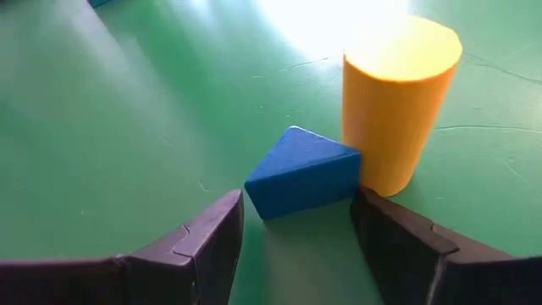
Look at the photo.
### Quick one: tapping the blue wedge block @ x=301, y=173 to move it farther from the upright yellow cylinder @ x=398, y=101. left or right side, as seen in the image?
right

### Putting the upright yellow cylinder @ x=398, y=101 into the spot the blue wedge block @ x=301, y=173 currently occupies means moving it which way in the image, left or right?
left

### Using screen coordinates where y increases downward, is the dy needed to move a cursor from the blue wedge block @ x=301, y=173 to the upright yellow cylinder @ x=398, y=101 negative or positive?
negative

